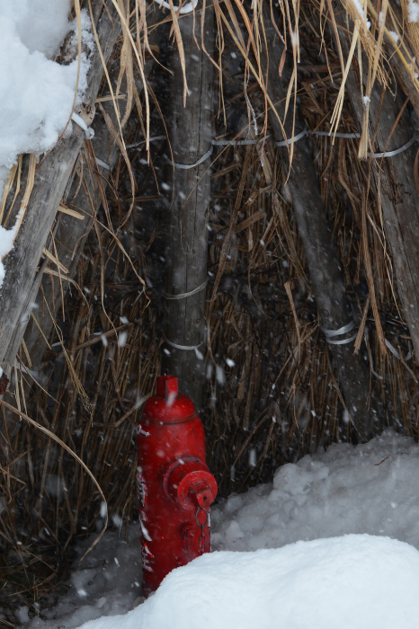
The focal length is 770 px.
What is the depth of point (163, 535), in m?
2.282
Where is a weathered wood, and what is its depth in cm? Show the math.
Location: (318, 244)
Edges: (264, 11), (365, 438)
Apparent size = sqrt((365 - 264)^2 + (438 - 11)^2) = 439 px
Physical size: about 150.5 cm
Distance = focal length * physical size / apparent size = 770 * 150.5 / 439 = 264.0 cm
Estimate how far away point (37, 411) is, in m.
2.677
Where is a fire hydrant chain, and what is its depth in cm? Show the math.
Location: (201, 526)
Edges: (201, 507), (202, 551)
Apparent size = sqrt((202 - 201)^2 + (551 - 507)^2) = 44 px
Physical size: about 12.9 cm
Distance = focal length * physical size / apparent size = 770 * 12.9 / 44 = 225.8 cm
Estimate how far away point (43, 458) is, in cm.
274.0
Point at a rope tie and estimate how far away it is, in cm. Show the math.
Location: (186, 294)
Edges: (165, 297), (206, 287)
Apparent size = sqrt((206 - 165)^2 + (297 - 287)^2) = 42 px
Physical size: about 14.1 cm
Distance = focal length * physical size / apparent size = 770 * 14.1 / 42 = 258.5 cm
